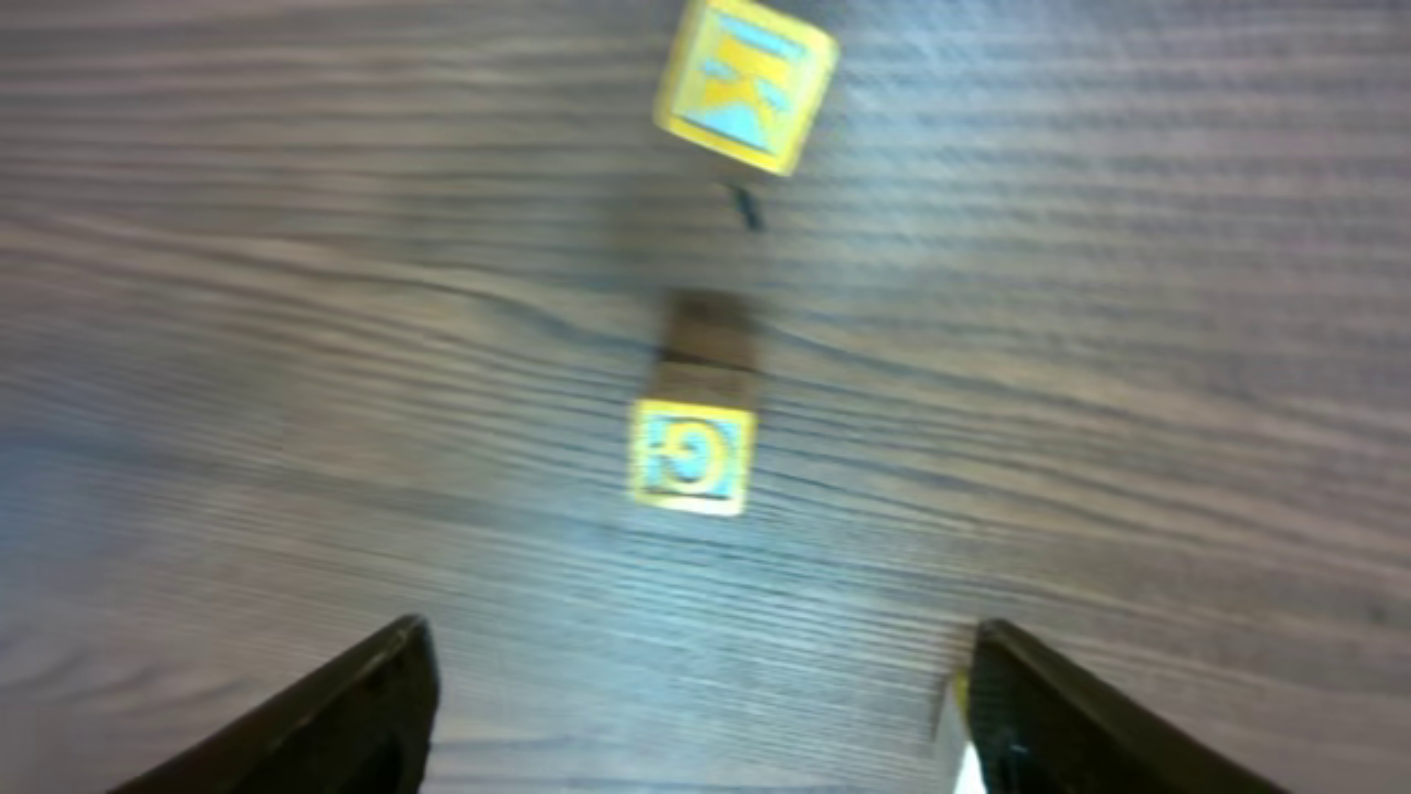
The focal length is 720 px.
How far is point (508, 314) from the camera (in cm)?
20.5
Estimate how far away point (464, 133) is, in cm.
18.9
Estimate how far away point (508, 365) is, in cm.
21.0
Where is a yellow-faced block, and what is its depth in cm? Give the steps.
Position in the image: (693, 415)
Opposite edges: (633, 430), (753, 445)
Apparent size = √((753 − 633)² + (445 − 430)²) = 121 px
True size ≈ 3.0 cm
Depth = focal length × true size ÷ apparent size = 720 × 3.0 ÷ 121 = 17.9 cm
